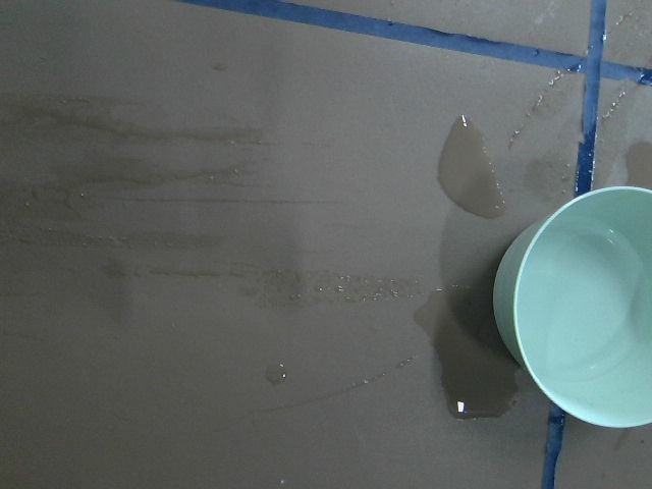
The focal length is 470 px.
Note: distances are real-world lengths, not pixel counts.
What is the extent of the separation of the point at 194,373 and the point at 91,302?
6.5cm

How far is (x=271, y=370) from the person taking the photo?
260 millimetres

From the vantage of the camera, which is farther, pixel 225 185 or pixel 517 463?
pixel 517 463

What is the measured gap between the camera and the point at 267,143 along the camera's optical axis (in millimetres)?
260

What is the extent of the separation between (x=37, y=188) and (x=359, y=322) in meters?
0.184

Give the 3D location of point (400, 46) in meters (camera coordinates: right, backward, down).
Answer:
(0.042, -0.270, -0.114)

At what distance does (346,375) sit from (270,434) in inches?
2.07

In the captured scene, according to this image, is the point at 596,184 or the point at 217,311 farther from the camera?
the point at 596,184

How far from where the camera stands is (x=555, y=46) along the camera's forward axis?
28.2 cm

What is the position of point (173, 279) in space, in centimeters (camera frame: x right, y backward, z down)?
(-8.2, -25.3, 1.7)

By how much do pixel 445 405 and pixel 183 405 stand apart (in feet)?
0.480

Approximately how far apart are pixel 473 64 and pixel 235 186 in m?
0.154

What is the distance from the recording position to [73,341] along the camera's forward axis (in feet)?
0.810

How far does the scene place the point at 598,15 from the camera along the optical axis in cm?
28.6

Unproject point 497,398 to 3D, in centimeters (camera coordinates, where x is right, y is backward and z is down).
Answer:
(10.0, -27.7, 8.9)

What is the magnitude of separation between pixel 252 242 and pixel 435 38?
15.7 centimetres

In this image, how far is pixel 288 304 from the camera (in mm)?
261

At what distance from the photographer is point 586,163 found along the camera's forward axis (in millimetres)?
284

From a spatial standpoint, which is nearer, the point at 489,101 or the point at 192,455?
the point at 192,455

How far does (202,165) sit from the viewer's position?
0.838 feet

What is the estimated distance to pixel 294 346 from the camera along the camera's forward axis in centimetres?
26.2
